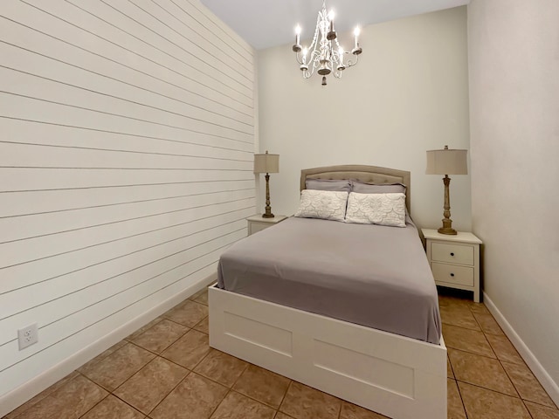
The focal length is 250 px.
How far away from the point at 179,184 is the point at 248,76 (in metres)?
1.99

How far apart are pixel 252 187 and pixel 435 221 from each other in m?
2.34

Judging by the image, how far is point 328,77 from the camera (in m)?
3.23

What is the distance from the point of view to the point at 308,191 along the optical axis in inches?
117

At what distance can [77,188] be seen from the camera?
5.18 ft

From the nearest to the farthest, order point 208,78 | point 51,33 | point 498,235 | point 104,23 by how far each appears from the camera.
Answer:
point 51,33 → point 104,23 → point 498,235 → point 208,78

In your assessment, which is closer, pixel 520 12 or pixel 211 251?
pixel 520 12

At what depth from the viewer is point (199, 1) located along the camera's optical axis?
2555mm

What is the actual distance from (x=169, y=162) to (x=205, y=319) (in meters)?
1.42

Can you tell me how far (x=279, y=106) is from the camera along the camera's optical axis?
11.7ft

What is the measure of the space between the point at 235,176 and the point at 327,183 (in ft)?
3.87

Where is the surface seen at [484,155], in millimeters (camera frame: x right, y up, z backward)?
(1846, 484, -2260)

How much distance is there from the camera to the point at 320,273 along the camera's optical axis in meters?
1.42

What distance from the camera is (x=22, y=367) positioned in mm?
1358

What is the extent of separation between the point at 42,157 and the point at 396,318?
209cm

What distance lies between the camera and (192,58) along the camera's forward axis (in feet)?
8.18

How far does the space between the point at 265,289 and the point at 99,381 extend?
113cm

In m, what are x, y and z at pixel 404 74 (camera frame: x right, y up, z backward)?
(1.46, 1.57, -2.91)

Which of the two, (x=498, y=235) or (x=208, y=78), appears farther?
(x=208, y=78)

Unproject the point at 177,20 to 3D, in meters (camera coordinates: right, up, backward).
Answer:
(-0.94, 1.74, -2.31)

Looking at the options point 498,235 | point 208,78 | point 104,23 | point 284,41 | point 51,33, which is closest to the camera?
point 51,33

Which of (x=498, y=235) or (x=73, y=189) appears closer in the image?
(x=73, y=189)

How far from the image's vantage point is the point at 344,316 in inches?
53.0
